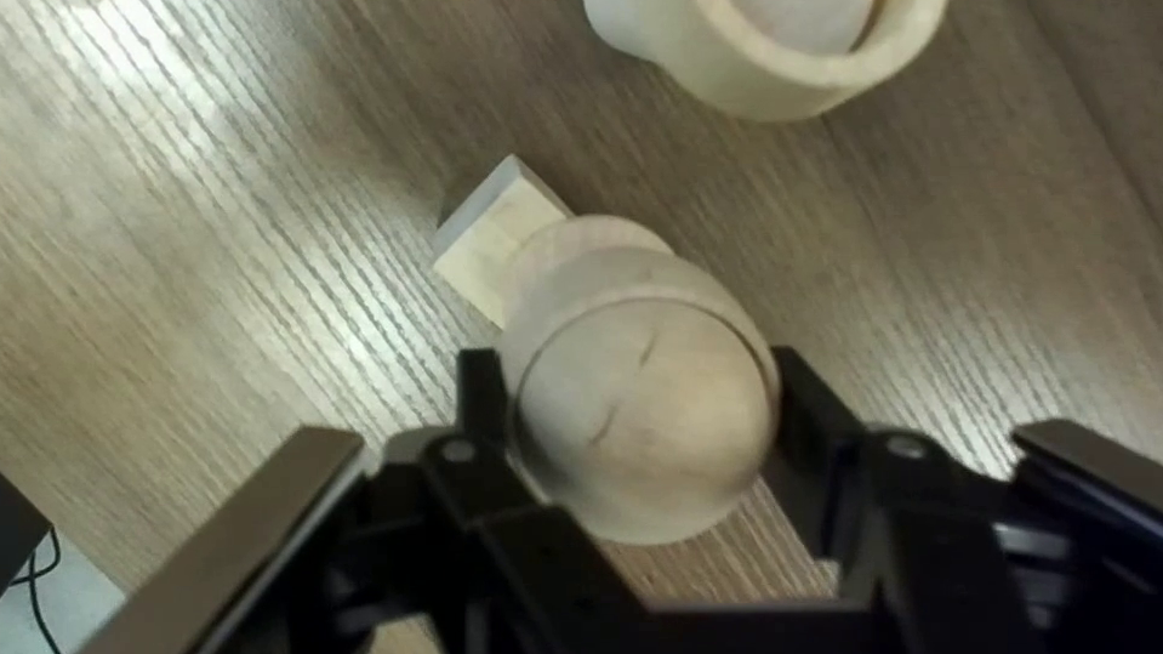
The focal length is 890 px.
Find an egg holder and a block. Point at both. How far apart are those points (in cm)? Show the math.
Egg holder: pixel (648, 411), depth ≈ 14.3 cm
Block: pixel (497, 242), depth ≈ 20.4 cm
Offset across the image ≈ 3.9 cm
Depth offset = 20.4 - 14.3 = 6.1 cm
Distance = √(offset across the image² + depth offset²) = √(3.9² + 6.1²) = 7.2 cm
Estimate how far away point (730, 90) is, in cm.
12.1
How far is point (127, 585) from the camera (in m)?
0.265
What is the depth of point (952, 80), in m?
0.221
